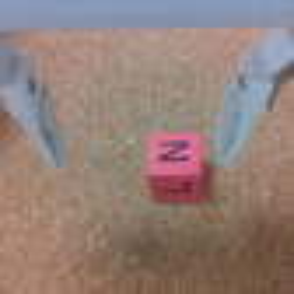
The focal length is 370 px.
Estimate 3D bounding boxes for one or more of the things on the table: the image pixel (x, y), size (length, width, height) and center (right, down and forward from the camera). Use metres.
pink letter cube: [173, 162], [0.036, 0.035, 0.035], [0.020, 0.016, 0.253] m

